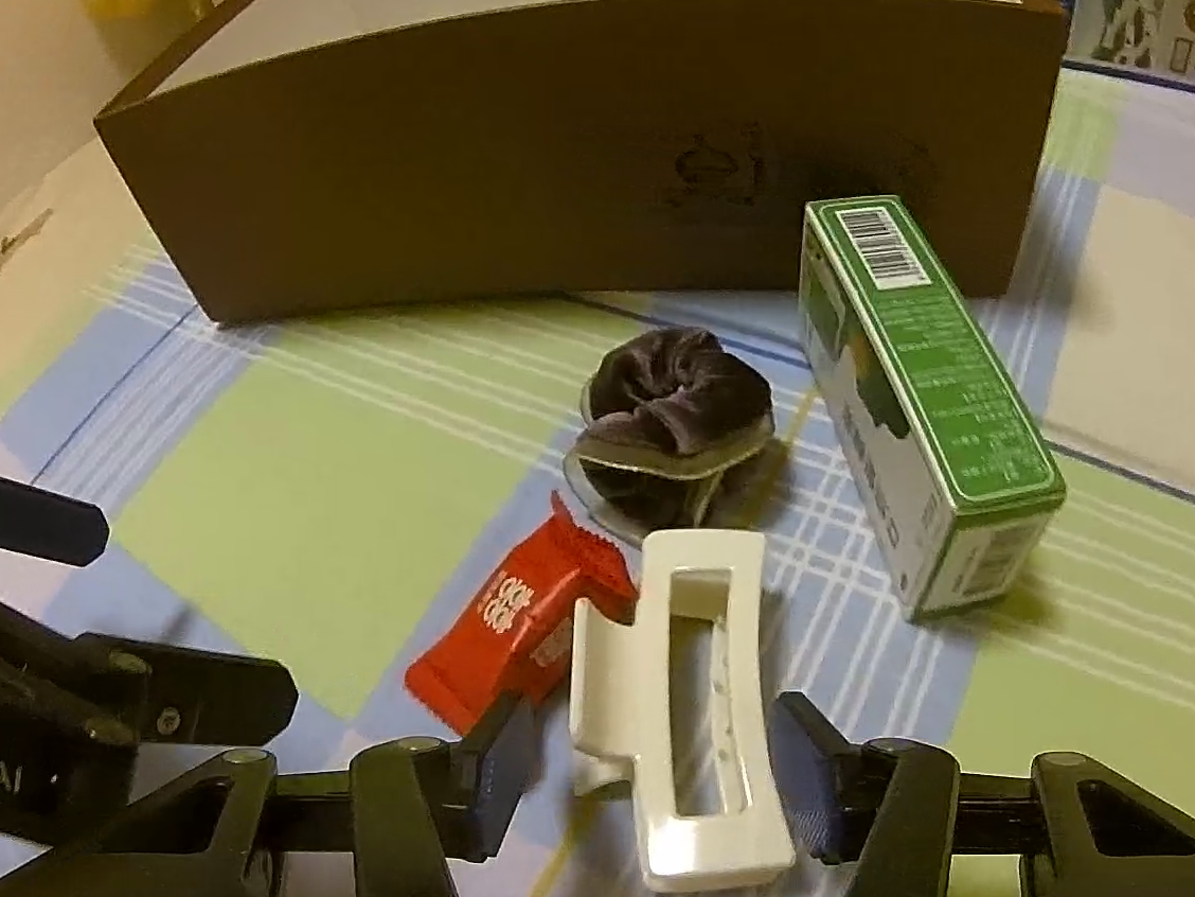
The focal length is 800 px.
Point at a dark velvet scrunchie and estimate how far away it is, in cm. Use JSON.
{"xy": [673, 423], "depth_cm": 21.0}
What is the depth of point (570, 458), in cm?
21.8
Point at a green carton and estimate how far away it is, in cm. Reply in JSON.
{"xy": [927, 402], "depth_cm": 17.8}
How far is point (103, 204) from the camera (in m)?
1.039
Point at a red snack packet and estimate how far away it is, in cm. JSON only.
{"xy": [514, 635], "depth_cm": 18.8}
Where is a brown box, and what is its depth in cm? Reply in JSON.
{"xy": [599, 137], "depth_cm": 23.1}
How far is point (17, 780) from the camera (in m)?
0.075
